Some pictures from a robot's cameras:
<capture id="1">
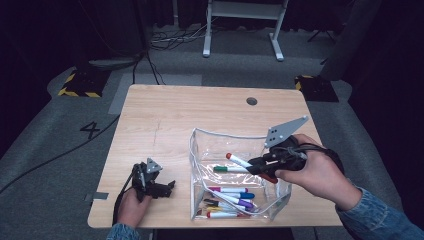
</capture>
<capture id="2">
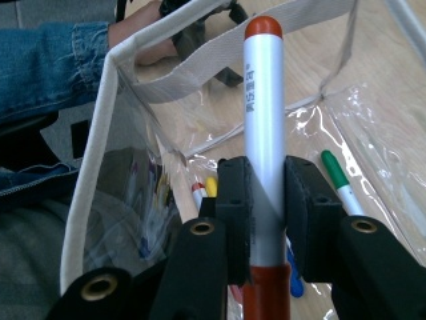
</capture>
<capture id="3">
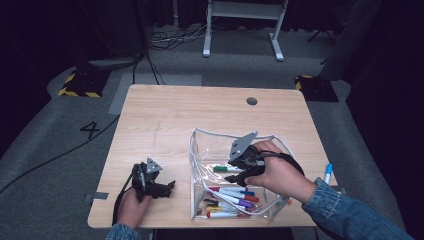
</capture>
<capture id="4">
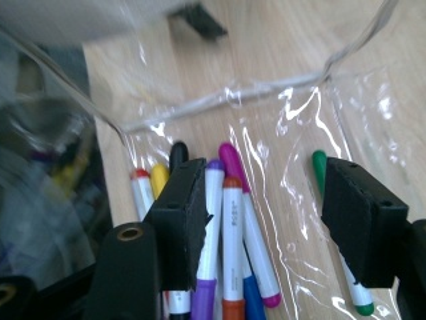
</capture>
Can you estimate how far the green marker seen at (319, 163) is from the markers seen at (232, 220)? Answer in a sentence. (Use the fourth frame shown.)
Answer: Measured point to point, the markers seen at (232, 220) and the green marker seen at (319, 163) are 3.5 inches apart.
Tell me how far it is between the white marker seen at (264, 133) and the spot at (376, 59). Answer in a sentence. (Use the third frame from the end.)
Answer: The vector from the white marker seen at (264, 133) to the spot at (376, 59) has a length of 13.6 inches.
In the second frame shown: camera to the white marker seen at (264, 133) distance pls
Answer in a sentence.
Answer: From the lens, the white marker seen at (264, 133) is about 4.4 inches away.
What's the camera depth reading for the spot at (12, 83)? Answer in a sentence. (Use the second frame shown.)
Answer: The range from the camera to the spot at (12, 83) is 14.9 inches.
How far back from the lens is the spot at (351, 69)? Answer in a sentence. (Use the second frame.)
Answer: The spot at (351, 69) has a depth from the camera of 14.4 inches.
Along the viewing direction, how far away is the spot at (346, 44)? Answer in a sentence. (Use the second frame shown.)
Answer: The spot at (346, 44) sits 10.2 inches from the camera.
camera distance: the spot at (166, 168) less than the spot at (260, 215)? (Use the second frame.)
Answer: no
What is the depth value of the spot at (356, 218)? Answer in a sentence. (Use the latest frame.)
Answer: Relative to the camera, the spot at (356, 218) sits at a depth of 3.0 inches.
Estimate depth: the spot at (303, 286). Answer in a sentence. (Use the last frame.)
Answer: The spot at (303, 286) sits 9.0 inches from the camera.
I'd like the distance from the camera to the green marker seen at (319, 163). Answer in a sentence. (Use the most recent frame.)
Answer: The depth of the green marker seen at (319, 163) is 9.4 inches.
